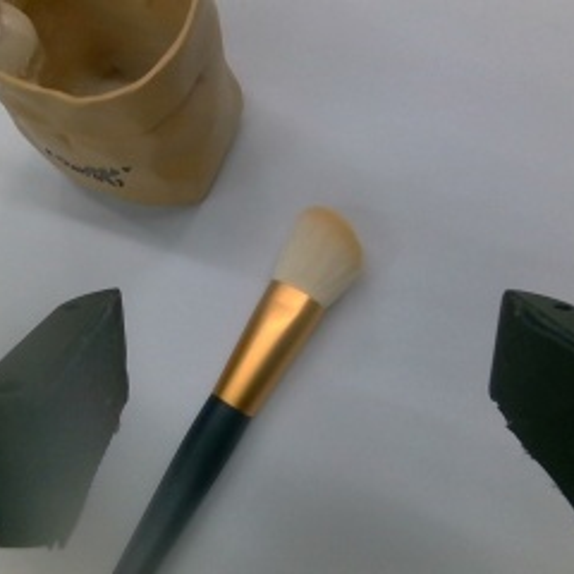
> If you measured the gold ferrule at pixel (288, 312) with a tape, what would you get along its longest side?
(a) 24mm (b) 46mm
(b) 46mm
> Teleop here, how wide is the gold ferrule at pixel (288, 312) so I can set the jaws? (Unit: mm)
19mm.
> The gold ferrule at pixel (288, 312) is how far from the camera?
(a) 337mm (b) 183mm (c) 100mm
(b) 183mm
